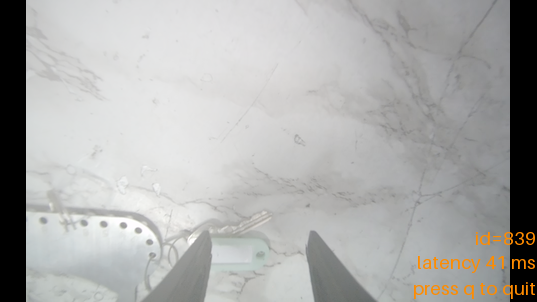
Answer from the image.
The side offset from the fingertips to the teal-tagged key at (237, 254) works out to 1.4 cm left.
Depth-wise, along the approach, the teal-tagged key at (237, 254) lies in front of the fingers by 0.9 cm.
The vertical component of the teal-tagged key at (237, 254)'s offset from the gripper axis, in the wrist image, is 2.4 cm down.
